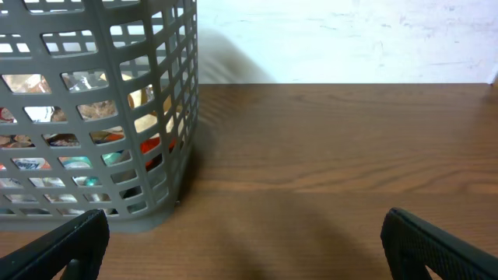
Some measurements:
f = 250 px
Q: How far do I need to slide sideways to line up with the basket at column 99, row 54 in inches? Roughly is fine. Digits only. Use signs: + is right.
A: -3
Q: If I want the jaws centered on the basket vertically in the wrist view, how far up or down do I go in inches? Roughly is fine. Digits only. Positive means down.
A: -2
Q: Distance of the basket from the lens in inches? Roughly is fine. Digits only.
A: 6
